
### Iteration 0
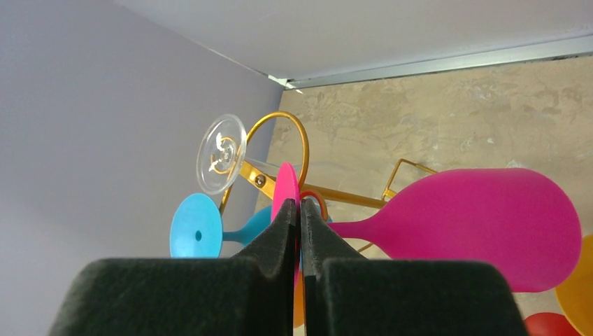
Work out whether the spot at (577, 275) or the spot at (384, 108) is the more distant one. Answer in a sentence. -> That would be the spot at (384, 108).

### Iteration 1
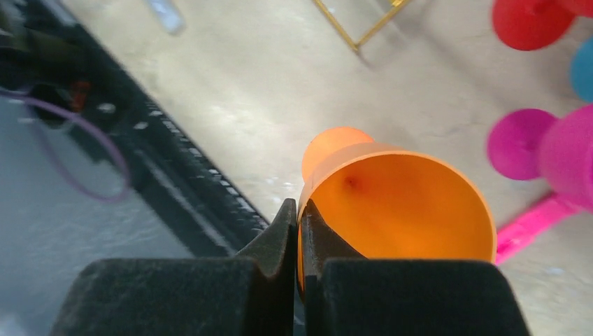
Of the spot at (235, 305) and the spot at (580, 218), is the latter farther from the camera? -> Yep.
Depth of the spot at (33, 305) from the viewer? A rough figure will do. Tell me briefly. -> 0.50 m, roughly.
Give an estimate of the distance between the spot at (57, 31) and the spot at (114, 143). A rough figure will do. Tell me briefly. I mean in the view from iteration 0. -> Just about 0.21 m.
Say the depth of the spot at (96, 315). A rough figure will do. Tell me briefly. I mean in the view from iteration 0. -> Close to 0.03 m.
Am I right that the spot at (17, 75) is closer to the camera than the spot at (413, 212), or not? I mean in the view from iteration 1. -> Nope.
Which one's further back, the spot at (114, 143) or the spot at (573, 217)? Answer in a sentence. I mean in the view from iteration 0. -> I think the spot at (114, 143).
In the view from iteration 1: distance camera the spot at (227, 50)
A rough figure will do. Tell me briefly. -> About 0.37 m.
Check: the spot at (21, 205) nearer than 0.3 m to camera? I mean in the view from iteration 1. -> Nope.
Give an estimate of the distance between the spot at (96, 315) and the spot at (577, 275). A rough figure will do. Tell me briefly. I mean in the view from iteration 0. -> Close to 0.30 m.
